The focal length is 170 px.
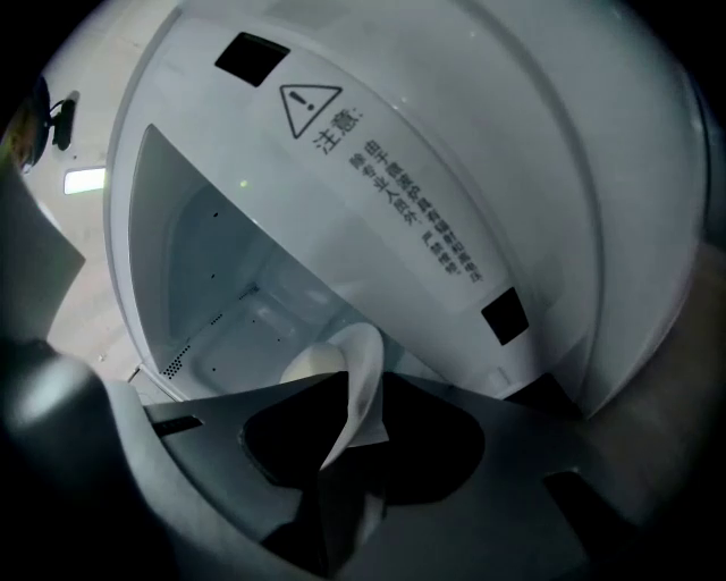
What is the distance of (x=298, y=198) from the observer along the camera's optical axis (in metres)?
0.033

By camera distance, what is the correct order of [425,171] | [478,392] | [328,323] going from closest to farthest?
[425,171], [478,392], [328,323]

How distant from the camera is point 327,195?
32mm

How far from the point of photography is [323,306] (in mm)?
373

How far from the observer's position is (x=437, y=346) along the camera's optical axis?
0.166 ft

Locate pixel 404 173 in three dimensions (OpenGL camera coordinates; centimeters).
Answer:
(0.8, 2.2, -2.9)

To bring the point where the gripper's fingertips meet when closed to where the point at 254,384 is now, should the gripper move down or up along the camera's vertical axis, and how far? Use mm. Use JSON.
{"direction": "down", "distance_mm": 106}

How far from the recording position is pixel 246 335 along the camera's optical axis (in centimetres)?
27.8

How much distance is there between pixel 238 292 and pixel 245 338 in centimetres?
9.1

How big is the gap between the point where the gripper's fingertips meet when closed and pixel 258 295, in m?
0.328

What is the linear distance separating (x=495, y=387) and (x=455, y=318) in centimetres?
5.9

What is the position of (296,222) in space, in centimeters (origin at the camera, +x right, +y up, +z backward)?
(-1.5, 1.5, -3.5)

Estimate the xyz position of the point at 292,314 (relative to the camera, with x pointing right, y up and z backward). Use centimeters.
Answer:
(-17.1, -6.2, -37.8)

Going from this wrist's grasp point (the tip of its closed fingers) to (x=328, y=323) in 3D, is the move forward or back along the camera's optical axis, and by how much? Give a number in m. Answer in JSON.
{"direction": "forward", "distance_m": 0.200}

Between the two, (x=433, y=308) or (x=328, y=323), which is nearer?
(x=433, y=308)

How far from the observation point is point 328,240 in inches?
1.45

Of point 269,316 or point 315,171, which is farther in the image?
point 269,316

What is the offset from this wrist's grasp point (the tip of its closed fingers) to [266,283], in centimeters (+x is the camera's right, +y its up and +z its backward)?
(-21.4, 6.5, -24.1)

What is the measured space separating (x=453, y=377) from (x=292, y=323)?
0.366m

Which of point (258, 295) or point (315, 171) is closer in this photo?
point (315, 171)

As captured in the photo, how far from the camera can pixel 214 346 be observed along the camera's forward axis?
0.711 feet

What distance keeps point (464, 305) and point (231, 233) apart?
0.788 ft

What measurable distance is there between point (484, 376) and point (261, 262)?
0.363 metres

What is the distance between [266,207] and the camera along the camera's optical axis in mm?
34

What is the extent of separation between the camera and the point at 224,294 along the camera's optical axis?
0.803ft

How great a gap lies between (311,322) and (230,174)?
384 mm

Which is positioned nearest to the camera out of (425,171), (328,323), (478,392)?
(425,171)
